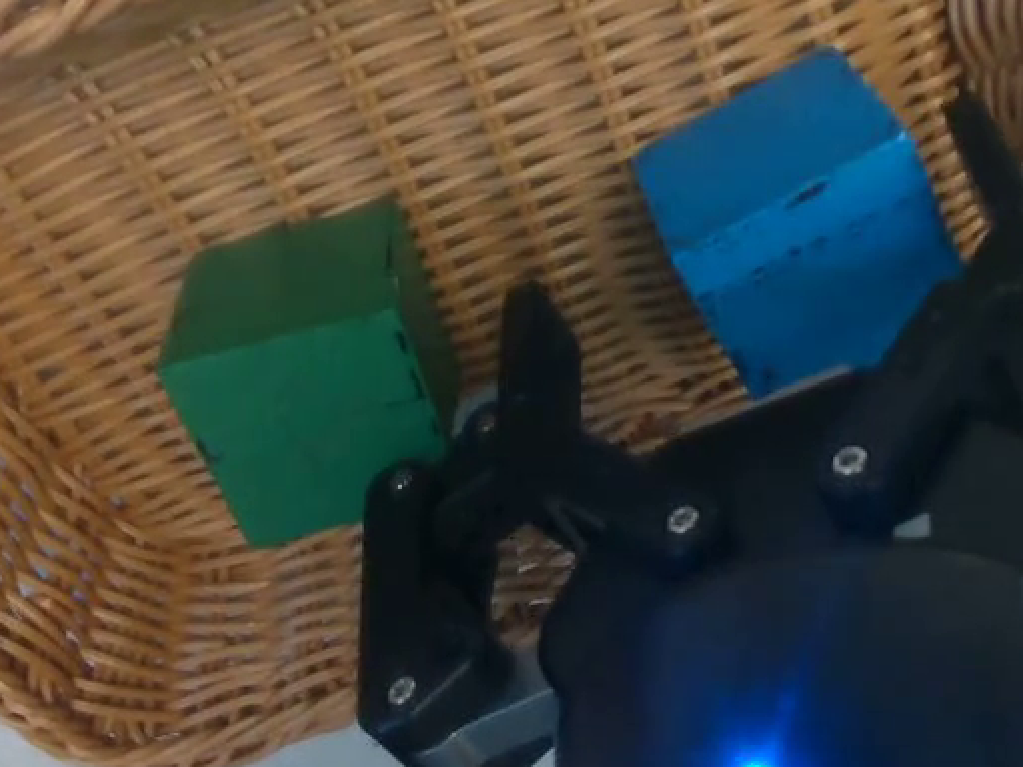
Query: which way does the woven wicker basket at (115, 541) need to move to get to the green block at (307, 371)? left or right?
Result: Right
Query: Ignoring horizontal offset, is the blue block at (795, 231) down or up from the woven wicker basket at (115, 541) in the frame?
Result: Up
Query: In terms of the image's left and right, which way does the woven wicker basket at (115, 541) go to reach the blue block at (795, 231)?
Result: Right
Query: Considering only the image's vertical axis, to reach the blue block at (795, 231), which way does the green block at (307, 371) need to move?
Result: Up
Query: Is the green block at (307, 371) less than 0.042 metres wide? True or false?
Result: False
